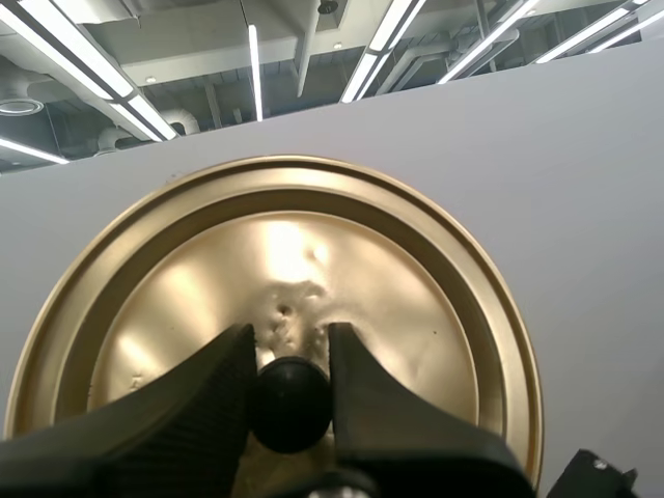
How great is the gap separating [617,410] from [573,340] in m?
0.11

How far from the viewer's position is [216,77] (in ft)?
10.40

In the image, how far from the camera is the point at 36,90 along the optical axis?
263.2cm

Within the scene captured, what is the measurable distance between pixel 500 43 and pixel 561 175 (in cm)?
314.7

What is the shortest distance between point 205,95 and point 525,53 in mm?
2596

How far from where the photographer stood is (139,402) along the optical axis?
75 mm

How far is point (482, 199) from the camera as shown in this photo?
42.3 cm

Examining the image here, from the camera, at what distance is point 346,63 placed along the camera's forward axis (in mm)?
3311

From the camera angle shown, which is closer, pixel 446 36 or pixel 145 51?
pixel 145 51

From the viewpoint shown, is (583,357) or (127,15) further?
(127,15)

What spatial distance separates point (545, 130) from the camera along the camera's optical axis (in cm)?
43.1

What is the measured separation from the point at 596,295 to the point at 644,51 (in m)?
0.28

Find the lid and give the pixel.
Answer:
(415, 270)

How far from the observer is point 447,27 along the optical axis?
2983mm

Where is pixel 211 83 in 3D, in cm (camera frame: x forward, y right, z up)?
(320.0, -102.3, 131.1)

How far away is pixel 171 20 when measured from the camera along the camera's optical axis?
2.39 meters

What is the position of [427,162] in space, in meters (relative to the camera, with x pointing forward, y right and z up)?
(0.411, 0.090, 0.087)

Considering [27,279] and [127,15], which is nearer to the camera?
[27,279]
